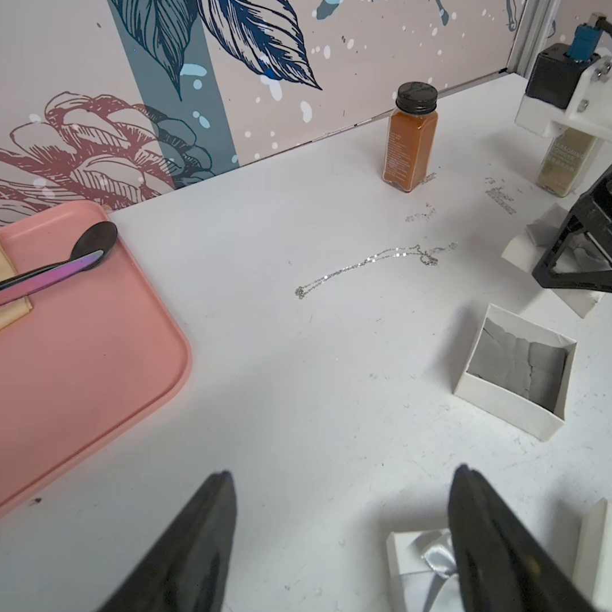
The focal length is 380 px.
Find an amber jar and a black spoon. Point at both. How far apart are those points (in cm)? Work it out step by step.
Amber jar: at (414, 119), depth ≈ 40.4 cm
Black spoon: at (99, 238), depth ≈ 37.8 cm
Difference in the image plane ≈ 33.7 cm
Depth difference = 40.4 - 37.8 = 2.6 cm
Distance = √(difference in the image plane² + depth difference²) = √(33.7² + 2.6²) = 33.8 cm
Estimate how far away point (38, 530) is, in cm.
24.1
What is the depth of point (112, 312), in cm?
34.2
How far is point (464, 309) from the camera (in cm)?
35.8
